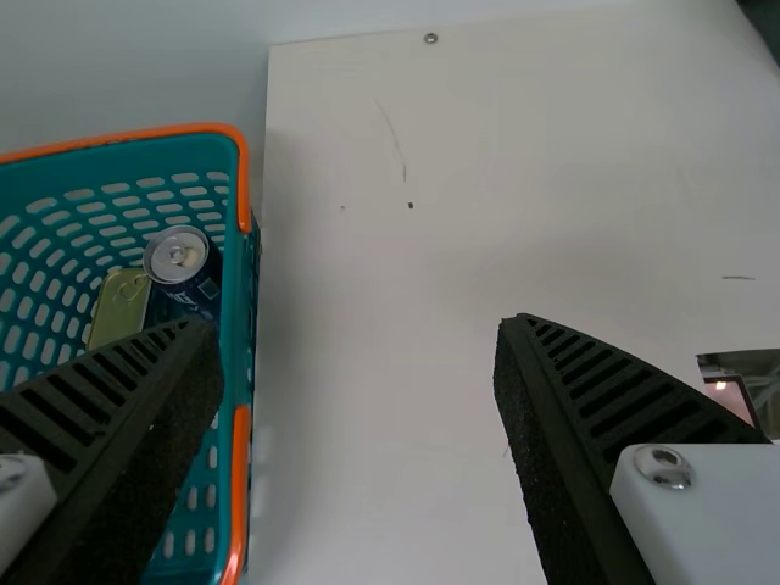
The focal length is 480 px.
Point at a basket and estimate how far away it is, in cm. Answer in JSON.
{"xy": [85, 201], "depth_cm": 45.6}
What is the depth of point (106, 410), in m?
0.083
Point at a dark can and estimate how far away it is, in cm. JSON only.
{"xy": [183, 261], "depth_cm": 38.3}
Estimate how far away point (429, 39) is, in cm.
49.0
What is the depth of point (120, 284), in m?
0.506
